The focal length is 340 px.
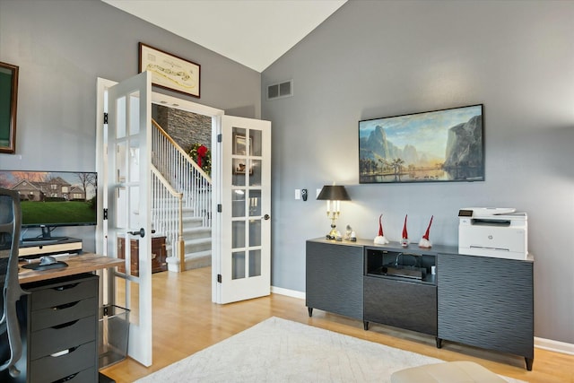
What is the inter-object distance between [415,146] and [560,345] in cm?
201

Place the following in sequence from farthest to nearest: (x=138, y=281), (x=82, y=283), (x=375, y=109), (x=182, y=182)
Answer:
(x=182, y=182)
(x=375, y=109)
(x=138, y=281)
(x=82, y=283)

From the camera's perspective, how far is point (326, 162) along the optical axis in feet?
13.2

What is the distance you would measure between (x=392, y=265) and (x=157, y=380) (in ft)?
7.24

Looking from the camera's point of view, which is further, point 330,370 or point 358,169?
point 358,169

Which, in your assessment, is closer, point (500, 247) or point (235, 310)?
point (500, 247)

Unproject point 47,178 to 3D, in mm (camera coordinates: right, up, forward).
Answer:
(-1655, 87, 2373)

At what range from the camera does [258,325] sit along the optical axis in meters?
3.29

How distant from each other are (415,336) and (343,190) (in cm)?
154

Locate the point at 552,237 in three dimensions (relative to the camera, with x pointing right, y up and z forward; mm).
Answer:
(2140, -369, 2768)

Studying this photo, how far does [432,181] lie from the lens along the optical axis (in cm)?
327

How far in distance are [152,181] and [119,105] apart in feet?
12.3

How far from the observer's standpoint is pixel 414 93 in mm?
3412

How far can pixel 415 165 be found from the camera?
3357mm

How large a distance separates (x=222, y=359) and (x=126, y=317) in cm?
81

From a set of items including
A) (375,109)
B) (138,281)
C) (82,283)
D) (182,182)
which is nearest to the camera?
(82,283)

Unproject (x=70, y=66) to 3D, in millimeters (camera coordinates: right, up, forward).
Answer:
(-1704, 981, 2697)

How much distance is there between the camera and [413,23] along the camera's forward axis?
135 inches

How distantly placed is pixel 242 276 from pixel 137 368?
1.71 metres

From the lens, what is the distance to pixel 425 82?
335 centimetres

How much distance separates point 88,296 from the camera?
221cm

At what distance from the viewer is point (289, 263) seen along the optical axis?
4281 millimetres
